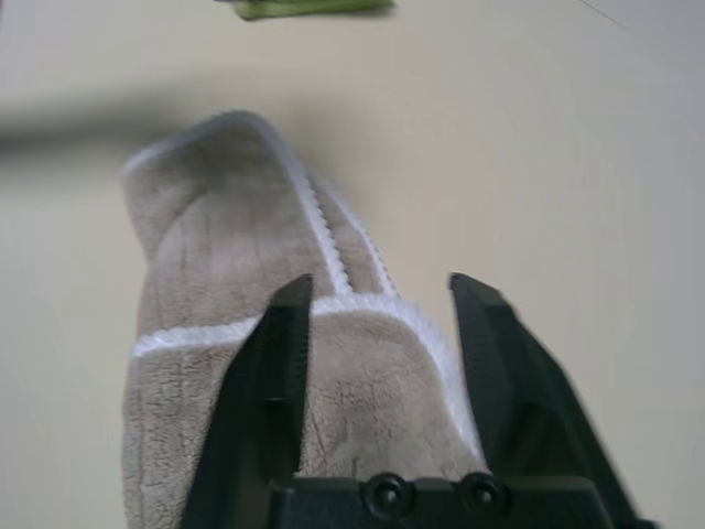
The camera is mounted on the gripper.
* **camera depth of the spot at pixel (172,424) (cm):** 15.5
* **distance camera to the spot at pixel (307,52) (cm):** 34.1
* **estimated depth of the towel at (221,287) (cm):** 21.4
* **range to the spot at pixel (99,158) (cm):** 28.4
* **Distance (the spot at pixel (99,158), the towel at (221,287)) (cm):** 14.8
